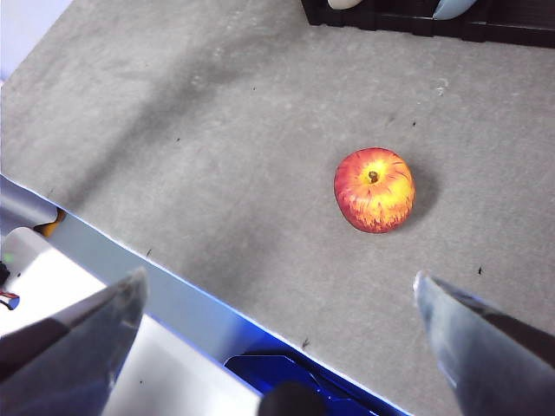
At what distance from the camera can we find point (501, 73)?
0.403 metres

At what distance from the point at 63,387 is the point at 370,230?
294mm

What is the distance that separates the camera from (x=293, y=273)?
1.273ft

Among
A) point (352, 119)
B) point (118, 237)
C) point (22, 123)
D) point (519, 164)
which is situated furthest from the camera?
point (22, 123)

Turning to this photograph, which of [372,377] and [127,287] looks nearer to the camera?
[127,287]

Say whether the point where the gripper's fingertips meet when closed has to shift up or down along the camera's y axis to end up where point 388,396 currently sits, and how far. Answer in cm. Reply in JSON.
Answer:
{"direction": "down", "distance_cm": 12.6}

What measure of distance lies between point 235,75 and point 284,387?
1.596 ft

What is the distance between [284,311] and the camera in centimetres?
37.4

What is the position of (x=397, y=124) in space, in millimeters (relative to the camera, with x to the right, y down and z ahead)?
(121, -88, 420)

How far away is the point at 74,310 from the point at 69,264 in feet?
1.503

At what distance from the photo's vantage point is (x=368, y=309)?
1.143 feet

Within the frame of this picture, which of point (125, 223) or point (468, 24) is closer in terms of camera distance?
point (468, 24)

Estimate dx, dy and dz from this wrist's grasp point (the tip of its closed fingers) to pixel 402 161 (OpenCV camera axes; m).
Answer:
(0.101, -0.064, 0.201)

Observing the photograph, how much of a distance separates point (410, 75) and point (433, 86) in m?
0.030

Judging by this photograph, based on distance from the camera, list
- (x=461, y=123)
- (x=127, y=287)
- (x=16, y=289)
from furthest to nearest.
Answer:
(x=16, y=289)
(x=461, y=123)
(x=127, y=287)

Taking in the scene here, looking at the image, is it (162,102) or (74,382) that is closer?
(74,382)

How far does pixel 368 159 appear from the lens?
1.120 ft

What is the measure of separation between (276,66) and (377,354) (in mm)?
377

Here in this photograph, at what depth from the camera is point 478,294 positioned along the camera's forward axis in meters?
0.324

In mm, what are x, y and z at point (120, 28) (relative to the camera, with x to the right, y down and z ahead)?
(-293, -319, 700)

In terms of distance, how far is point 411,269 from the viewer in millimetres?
351

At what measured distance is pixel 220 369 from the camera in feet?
1.213

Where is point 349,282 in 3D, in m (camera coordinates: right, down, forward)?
(0.061, 0.071, 0.365)

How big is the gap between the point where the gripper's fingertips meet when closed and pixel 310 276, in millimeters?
252

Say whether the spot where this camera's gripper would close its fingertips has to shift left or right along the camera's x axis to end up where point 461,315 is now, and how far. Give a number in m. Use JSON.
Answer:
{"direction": "right", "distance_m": 0.048}

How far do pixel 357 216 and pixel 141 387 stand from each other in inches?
10.65

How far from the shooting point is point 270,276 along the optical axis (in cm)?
39.4
